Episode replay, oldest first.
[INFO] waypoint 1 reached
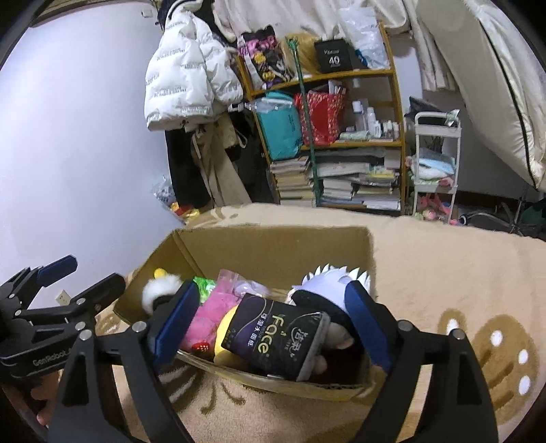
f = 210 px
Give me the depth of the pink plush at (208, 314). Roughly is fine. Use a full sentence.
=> In this image, the depth of the pink plush at (208, 314) is roughly 211 mm.
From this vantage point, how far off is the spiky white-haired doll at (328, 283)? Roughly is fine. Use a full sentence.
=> The spiky white-haired doll at (328, 283) is at a depth of 153 mm.
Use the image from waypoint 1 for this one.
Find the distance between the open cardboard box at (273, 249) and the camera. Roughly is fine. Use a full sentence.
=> The open cardboard box at (273, 249) has a depth from the camera of 235 mm.
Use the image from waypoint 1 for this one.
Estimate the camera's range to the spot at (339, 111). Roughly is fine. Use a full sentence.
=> From where the picture was taken, the spot at (339, 111) is about 825 mm away.
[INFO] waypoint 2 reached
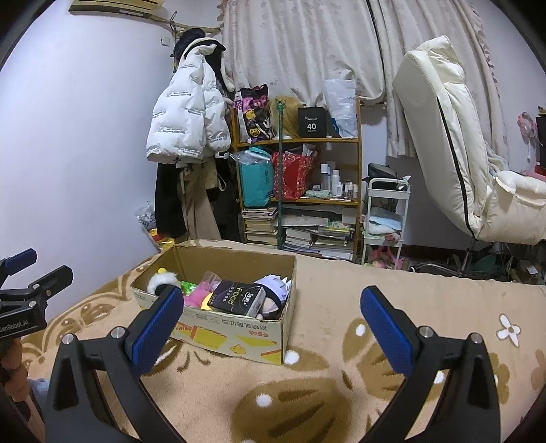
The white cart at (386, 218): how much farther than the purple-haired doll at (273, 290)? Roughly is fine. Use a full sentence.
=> The additional distance from the camera to the white cart at (386, 218), beyond the purple-haired doll at (273, 290), is 656 mm.
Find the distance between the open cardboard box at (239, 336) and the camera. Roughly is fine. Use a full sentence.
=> In camera coordinates, the open cardboard box at (239, 336) has a depth of 246 mm.
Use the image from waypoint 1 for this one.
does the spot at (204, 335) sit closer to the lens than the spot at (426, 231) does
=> yes
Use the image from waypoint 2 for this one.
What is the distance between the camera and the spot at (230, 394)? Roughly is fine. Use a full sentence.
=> Judging by eye, the spot at (230, 394) is 219 mm from the camera.
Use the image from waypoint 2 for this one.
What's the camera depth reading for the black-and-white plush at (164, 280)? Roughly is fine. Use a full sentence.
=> The z-distance from the camera to the black-and-white plush at (164, 280) is 321 mm.
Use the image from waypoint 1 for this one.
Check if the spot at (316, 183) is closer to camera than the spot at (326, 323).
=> no
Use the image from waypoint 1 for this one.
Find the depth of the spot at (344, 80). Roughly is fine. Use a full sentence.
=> The range from the camera to the spot at (344, 80) is 828 mm.
